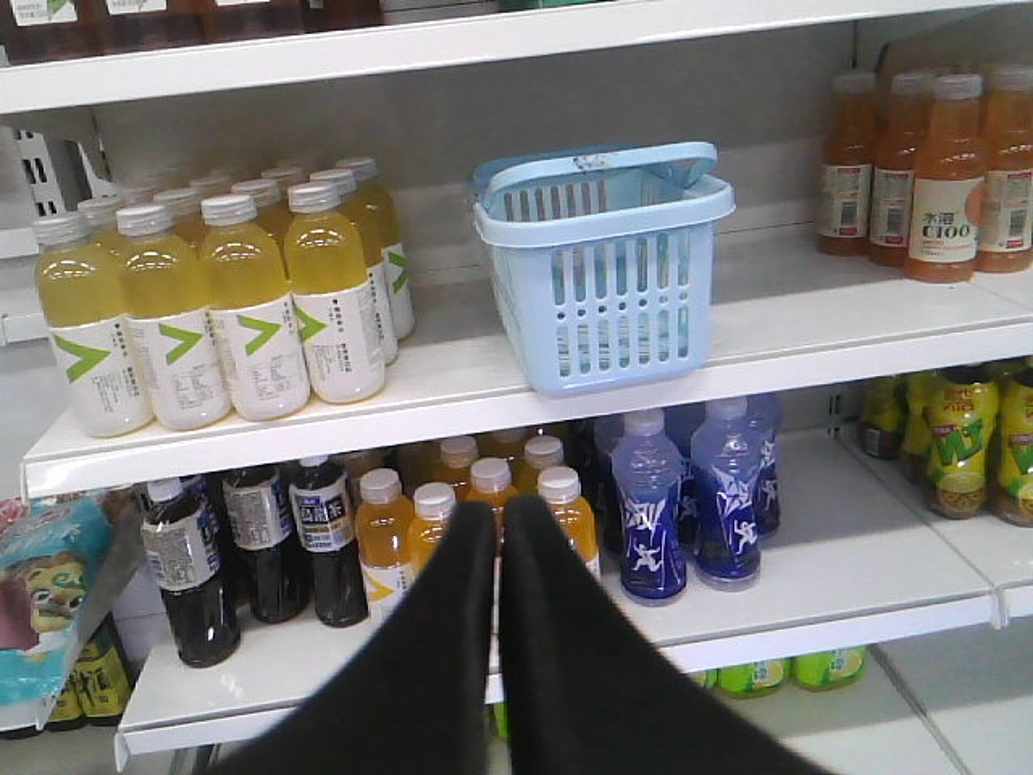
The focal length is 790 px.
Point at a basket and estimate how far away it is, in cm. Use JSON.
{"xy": [606, 267], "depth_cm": 60.6}
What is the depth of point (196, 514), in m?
0.79
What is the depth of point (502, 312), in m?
0.75
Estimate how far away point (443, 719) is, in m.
0.07
